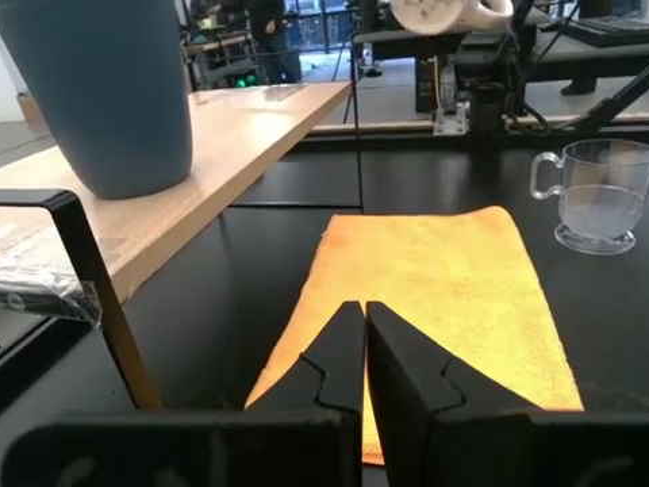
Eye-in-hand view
distance from camera to the point at (241, 367) (inches)?
12.1
distance from camera to the point at (507, 84) (inches)?
26.2
distance from camera to the point at (327, 89) (inches)?
17.5
distance from camera to the point at (57, 134) (inches)?
8.1
distance from camera to the point at (492, 225) (inches)?
17.2
distance from camera to the point at (68, 387) (inches)?
12.2
Between the point at (507, 84) and the point at (68, 387), how far is it (inches)?
26.7
At what distance from the camera does the point at (603, 184) appear (inches)?
14.4
